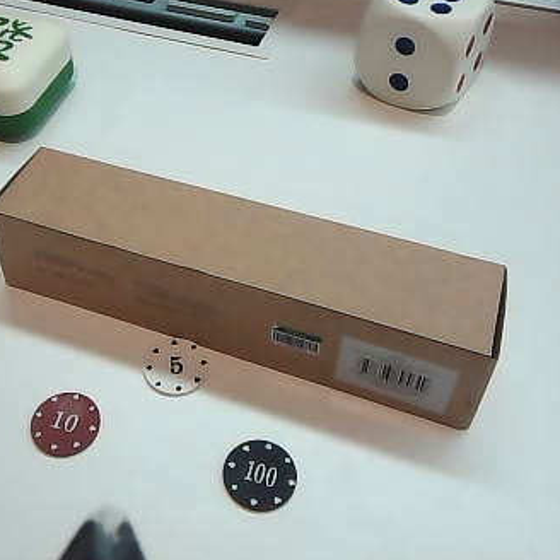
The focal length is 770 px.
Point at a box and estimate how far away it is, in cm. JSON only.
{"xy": [383, 318], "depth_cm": 39.7}
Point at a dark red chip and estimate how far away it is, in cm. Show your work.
Location: (64, 427)
Endpoints: (31, 425), (99, 425)
Span in the image = 99 - 31 = 68 px
Actual span ~ 3.8 cm
Depth = focal length * actual span / span in the image = 770 * 3.8 / 68 = 43.0 cm
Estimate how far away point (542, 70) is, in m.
0.65
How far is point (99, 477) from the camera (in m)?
0.41
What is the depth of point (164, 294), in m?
0.45
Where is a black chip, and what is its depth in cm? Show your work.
Location: (258, 472)
Endpoints: (224, 475), (296, 475)
Span in the image = 296 - 224 = 72 px
Actual span ~ 3.8 cm
Depth = focal length * actual span / span in the image = 770 * 3.8 / 72 = 40.6 cm
